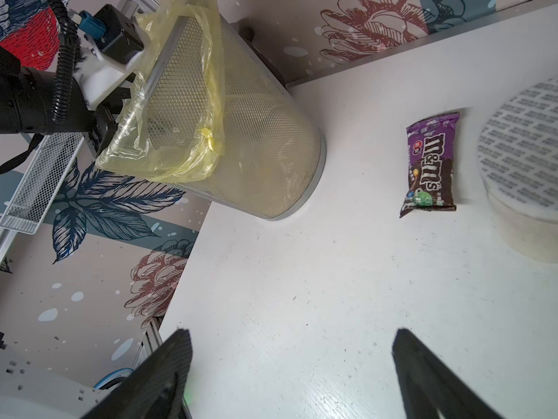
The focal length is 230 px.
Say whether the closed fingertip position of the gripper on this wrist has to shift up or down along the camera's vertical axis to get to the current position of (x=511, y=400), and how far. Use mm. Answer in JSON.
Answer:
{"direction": "down", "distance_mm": 96}

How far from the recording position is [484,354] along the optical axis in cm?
20.1

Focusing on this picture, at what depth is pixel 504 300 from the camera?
0.202 metres

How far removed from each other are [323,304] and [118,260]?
60.7cm

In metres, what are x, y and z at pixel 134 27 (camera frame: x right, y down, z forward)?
(-0.143, -0.168, 0.239)

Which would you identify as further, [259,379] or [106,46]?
[259,379]

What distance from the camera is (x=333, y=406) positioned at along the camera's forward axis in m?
0.282

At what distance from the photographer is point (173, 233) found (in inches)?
29.41

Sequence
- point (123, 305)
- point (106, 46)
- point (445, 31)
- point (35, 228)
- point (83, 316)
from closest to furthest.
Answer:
1. point (106, 46)
2. point (445, 31)
3. point (35, 228)
4. point (83, 316)
5. point (123, 305)

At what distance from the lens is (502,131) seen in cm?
14.3

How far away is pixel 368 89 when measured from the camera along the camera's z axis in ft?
1.337

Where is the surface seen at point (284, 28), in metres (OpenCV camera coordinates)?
(0.013, -0.368, 0.507)

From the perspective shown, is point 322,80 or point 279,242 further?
point 322,80

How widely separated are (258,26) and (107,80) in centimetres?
40.6

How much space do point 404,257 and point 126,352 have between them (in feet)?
2.705

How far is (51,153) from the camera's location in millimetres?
530

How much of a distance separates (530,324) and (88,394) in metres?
0.571

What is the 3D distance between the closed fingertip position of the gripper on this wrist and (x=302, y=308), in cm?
28.2

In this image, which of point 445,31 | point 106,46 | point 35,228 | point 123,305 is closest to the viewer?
point 106,46

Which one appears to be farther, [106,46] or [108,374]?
[108,374]

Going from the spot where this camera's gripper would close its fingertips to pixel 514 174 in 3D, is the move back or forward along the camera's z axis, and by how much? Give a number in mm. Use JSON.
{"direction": "forward", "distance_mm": 36}

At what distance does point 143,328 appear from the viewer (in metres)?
0.743

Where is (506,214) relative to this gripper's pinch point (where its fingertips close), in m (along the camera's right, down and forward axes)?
(0.151, -0.046, 0.057)

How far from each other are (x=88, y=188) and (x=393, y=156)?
69.7cm

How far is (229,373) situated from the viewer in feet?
1.411

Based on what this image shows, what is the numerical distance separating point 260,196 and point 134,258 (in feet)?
1.659

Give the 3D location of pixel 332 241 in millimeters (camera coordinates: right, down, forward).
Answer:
(84, 46, 359)
